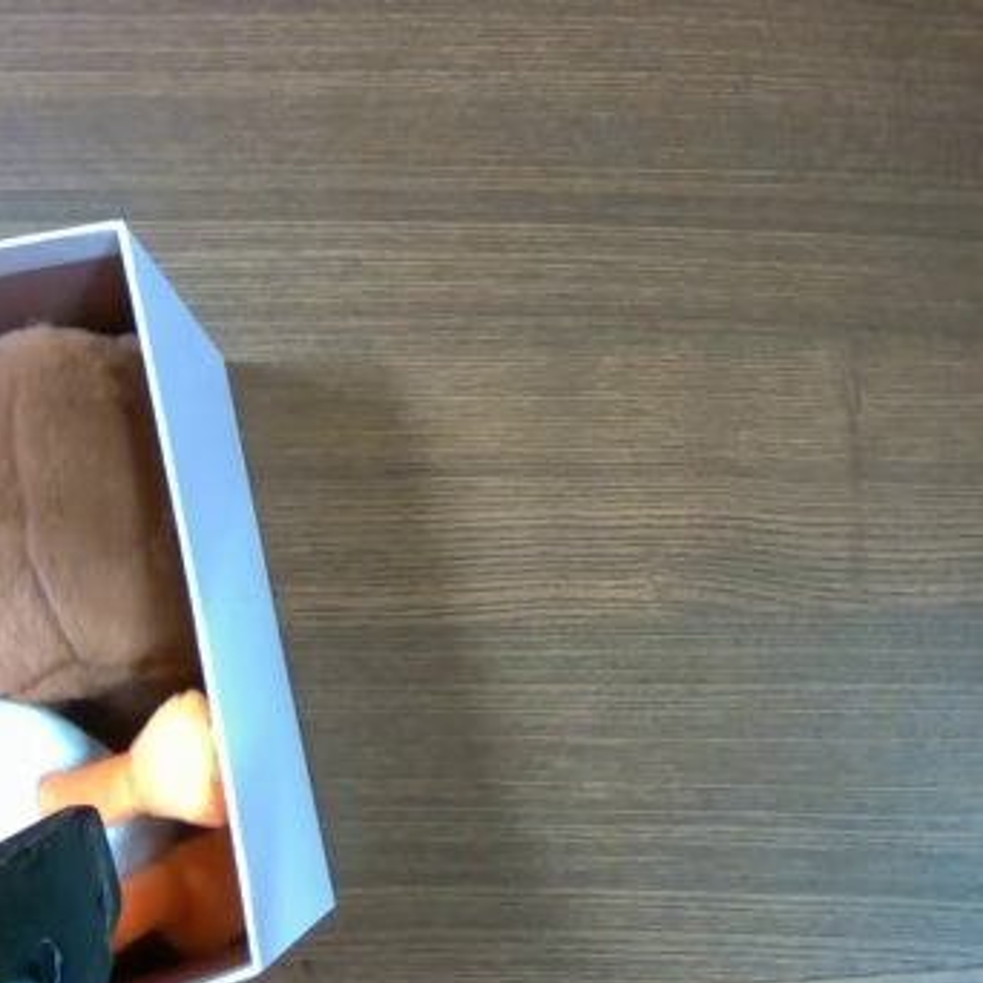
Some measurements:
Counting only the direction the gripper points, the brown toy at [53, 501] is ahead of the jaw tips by 14 centimetres.
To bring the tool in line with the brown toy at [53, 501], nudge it left.
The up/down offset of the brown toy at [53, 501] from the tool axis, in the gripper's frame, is 2 centimetres down.
